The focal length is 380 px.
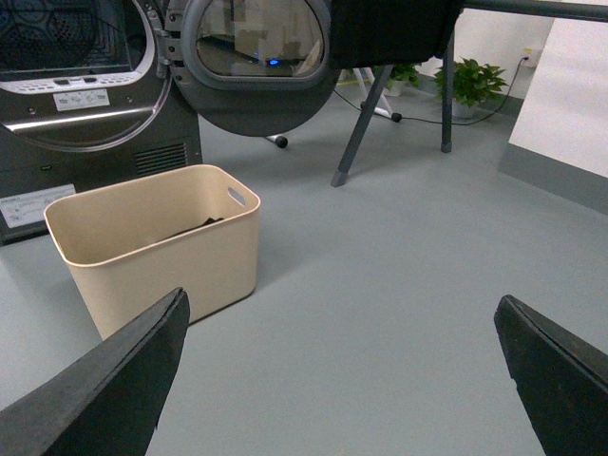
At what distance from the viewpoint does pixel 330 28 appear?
1.110 m

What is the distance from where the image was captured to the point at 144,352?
0.078m

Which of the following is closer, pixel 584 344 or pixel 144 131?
pixel 584 344

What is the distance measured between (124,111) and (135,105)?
0.105ft

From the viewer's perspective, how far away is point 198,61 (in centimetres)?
100.1

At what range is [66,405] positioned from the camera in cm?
6.1

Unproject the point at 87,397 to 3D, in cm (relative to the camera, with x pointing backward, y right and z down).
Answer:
(-6.3, -3.6, 2.7)

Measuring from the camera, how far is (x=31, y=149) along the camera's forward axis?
36.93 inches

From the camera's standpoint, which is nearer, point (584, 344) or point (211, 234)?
point (584, 344)

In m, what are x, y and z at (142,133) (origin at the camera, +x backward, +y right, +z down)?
(-1.057, -0.453, -0.280)

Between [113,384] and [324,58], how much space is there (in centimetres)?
121.4

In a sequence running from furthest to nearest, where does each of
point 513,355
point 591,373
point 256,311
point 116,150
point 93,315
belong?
1. point 116,150
2. point 256,311
3. point 93,315
4. point 513,355
5. point 591,373

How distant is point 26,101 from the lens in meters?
0.914

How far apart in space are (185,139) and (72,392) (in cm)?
115.8

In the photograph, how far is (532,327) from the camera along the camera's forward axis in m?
0.086

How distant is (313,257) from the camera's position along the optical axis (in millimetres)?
1039

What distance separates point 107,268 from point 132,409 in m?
0.606
